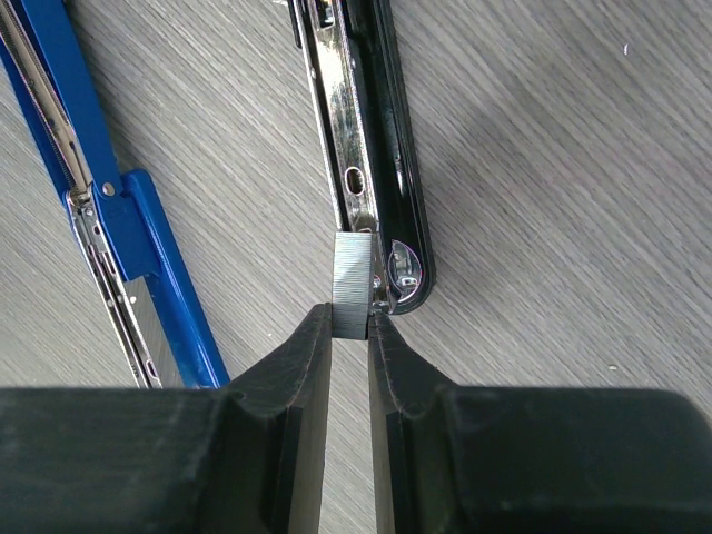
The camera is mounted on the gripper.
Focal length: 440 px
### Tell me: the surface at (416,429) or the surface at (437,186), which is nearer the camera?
the surface at (416,429)

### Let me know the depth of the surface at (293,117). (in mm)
177mm

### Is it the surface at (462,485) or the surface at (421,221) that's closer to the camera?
the surface at (462,485)

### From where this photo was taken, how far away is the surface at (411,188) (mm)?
154mm

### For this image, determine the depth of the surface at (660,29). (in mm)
134mm

